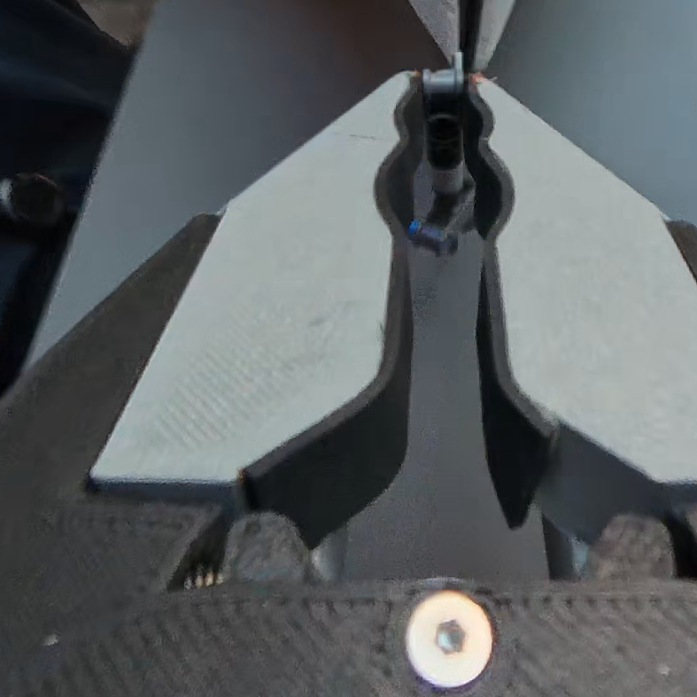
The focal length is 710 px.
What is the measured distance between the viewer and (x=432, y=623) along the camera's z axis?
0.193ft

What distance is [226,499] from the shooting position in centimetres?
7.1

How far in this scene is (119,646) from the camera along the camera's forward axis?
0.060 metres

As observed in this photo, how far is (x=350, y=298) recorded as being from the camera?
0.280ft

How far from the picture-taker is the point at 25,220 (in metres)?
0.348

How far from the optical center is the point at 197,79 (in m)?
0.260
